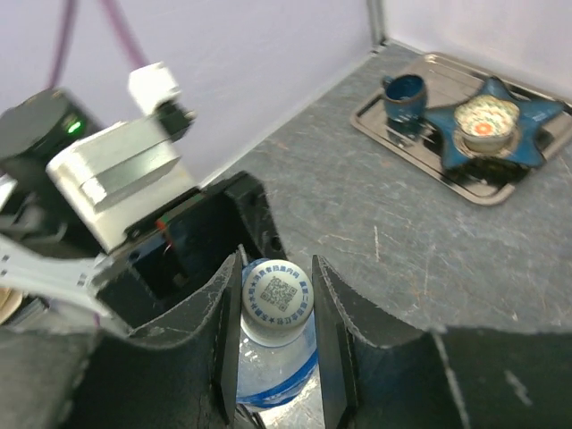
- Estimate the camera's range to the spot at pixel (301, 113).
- Close to 81.8 cm.
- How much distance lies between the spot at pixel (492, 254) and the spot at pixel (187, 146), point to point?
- That's roughly 63.5 cm.
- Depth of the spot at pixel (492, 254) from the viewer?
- 52.2 cm, roughly.
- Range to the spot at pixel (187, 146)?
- It's 79.2 cm away.
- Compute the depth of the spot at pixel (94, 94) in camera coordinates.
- Roughly 62.4 cm.
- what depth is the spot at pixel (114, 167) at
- Approximately 14.2 cm.
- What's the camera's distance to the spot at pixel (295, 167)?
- About 73.9 cm from the camera.
